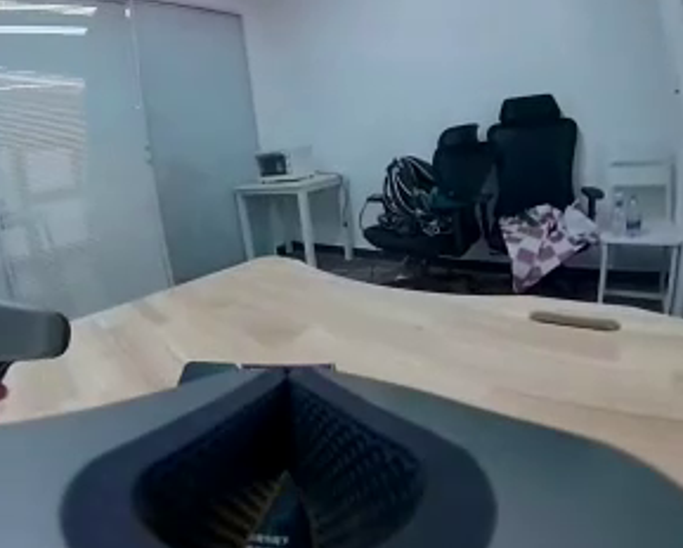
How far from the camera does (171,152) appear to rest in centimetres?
249.7

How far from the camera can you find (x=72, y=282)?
2098mm

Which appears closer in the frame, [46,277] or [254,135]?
[46,277]

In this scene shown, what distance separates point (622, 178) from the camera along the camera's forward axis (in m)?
1.71

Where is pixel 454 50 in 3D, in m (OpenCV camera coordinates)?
(0.796, -1.427, 2.038)

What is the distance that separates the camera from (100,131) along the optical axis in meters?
2.03

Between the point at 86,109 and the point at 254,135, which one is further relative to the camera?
the point at 254,135

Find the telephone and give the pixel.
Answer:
(242,372)

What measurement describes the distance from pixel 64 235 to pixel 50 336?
2.55m

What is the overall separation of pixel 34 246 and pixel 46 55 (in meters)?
1.32

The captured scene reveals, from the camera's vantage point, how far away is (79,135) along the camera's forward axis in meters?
1.92

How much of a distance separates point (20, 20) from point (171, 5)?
122.4 cm

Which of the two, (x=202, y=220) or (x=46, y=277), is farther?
(x=202, y=220)

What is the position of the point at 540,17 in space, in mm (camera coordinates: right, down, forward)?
(1250, -1444, 1680)

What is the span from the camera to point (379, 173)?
2.69 metres

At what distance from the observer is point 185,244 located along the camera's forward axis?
2.76 m

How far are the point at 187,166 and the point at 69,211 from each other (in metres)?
1.01

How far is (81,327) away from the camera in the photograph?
1.850 ft
